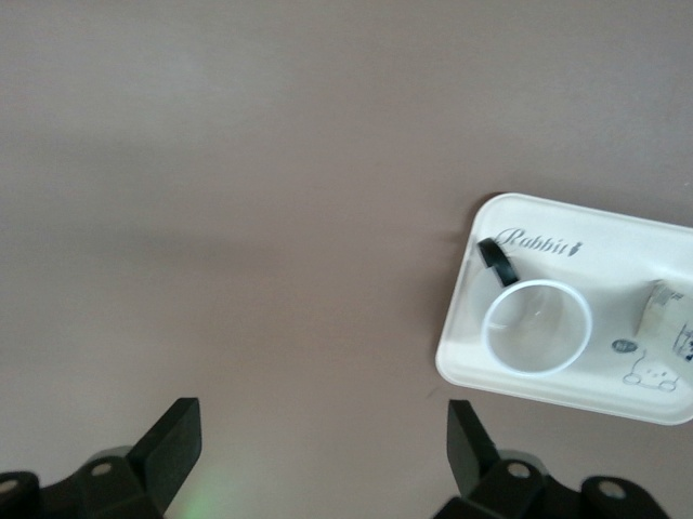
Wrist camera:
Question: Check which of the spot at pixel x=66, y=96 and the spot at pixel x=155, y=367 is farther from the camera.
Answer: the spot at pixel x=155, y=367

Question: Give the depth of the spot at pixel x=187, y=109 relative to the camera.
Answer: 41.6 cm

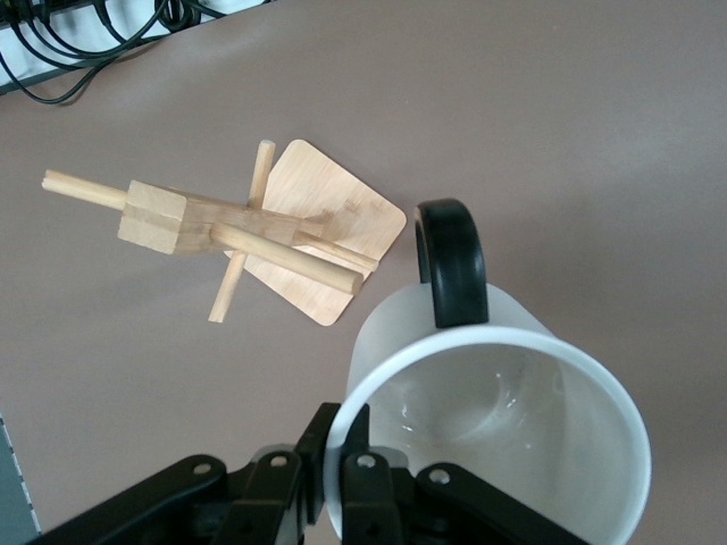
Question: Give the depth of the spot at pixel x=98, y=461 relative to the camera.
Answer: 56.0 cm

